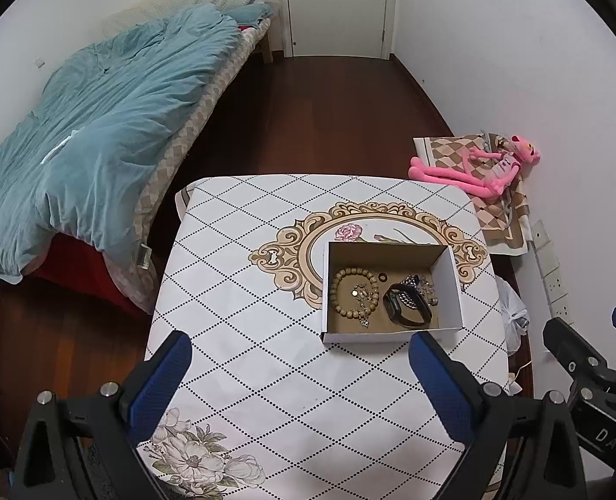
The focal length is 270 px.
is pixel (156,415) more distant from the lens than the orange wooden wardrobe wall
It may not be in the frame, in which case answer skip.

skip

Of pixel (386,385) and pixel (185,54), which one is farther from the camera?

Pixel (185,54)

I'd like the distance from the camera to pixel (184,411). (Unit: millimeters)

Around 299 millimetres

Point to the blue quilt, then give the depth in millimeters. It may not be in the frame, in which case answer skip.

(92,142), 382 millimetres

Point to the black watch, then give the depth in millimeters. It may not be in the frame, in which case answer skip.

(406,312), 370 millimetres

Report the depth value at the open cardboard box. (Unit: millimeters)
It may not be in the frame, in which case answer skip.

Around 334 millimetres

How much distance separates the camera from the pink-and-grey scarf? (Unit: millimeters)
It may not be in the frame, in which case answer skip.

skip

